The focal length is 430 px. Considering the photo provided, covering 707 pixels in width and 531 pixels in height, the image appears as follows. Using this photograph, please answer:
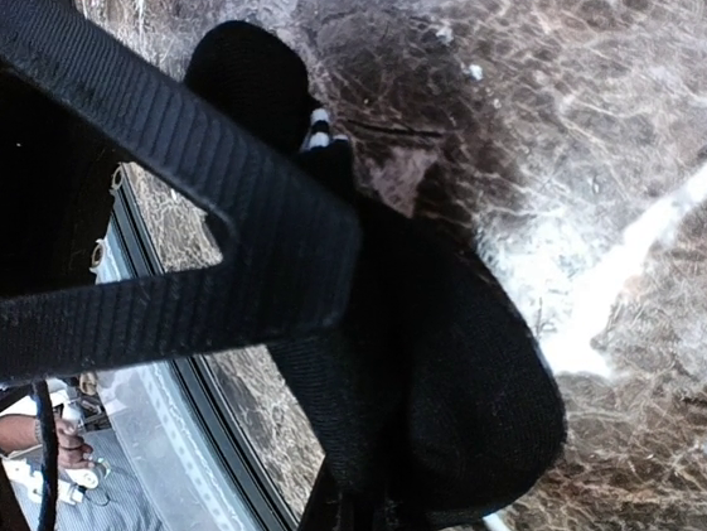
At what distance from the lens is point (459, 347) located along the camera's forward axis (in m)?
0.066

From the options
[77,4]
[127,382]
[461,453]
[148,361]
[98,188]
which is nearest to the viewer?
[148,361]

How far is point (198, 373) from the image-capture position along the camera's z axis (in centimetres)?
18.1

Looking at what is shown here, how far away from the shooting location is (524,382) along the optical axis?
62mm

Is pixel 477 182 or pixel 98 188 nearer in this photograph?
pixel 477 182

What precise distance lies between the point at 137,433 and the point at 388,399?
1.283 ft

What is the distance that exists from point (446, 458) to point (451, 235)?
0.039 m

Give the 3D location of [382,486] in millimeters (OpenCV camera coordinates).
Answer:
(5, 38, 68)

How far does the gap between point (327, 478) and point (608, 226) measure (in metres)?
0.062

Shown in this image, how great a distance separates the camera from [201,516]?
0.884ft

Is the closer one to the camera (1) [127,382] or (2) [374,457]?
(2) [374,457]

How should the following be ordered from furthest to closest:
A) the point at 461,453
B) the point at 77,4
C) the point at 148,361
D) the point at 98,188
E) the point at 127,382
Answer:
the point at 127,382
the point at 77,4
the point at 98,188
the point at 461,453
the point at 148,361

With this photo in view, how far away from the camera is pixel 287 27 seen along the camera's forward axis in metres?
0.086

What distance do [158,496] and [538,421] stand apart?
1.660 ft

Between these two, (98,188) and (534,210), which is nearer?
(534,210)

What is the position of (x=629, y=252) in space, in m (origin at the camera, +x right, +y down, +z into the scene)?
(0.037, -0.002, 0.049)

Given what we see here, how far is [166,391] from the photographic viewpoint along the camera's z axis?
0.710ft

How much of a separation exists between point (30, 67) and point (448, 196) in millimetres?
63

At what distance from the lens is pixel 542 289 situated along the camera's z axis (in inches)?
2.38

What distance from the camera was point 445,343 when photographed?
0.067 m

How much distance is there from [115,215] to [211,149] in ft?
0.713

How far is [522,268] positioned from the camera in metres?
0.062

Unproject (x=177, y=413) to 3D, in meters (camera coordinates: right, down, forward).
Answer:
(-0.097, 0.080, 0.213)
